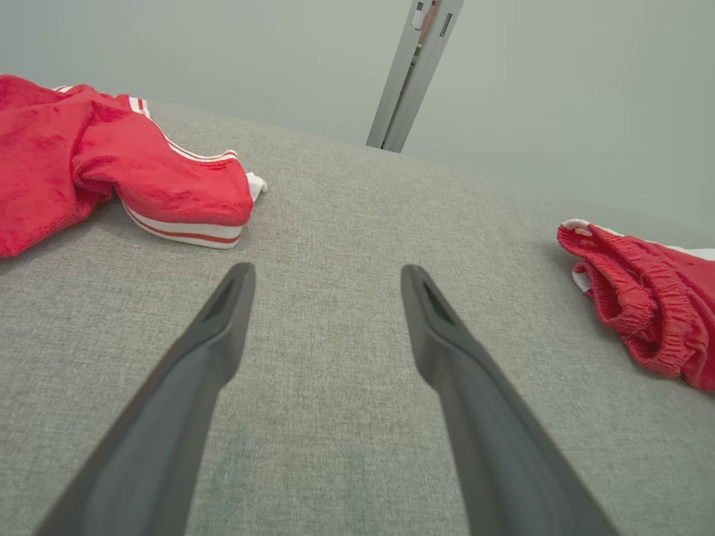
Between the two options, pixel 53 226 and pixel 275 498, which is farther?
pixel 53 226

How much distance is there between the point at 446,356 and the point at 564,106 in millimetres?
813

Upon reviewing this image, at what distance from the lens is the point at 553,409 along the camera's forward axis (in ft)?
0.687

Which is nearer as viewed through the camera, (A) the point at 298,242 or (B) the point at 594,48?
(A) the point at 298,242

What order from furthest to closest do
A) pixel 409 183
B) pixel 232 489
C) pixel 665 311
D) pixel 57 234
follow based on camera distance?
1. pixel 409 183
2. pixel 665 311
3. pixel 57 234
4. pixel 232 489

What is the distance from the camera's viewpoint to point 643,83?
70.8cm

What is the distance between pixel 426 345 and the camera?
0.086 m

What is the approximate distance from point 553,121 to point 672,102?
9.16 inches

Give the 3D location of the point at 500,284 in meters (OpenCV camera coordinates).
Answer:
(0.101, 0.011, 0.272)

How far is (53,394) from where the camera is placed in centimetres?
13.4

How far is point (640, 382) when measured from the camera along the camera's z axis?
0.245 metres

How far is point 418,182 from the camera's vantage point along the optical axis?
14.47 inches

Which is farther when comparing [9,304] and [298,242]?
[298,242]

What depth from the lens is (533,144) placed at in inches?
30.37

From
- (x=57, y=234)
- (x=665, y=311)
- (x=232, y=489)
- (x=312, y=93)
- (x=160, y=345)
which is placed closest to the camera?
(x=232, y=489)

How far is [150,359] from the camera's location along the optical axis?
6.16 inches

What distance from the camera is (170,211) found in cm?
18.5

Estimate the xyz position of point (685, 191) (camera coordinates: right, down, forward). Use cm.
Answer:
(75.6, -17.7, 89.2)

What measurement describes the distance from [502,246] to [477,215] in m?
0.044

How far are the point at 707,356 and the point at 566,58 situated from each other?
0.609 metres

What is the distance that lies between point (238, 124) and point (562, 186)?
755 mm

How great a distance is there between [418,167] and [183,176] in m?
0.269

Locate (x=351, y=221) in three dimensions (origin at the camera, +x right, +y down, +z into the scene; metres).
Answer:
(-0.004, -0.035, 0.274)
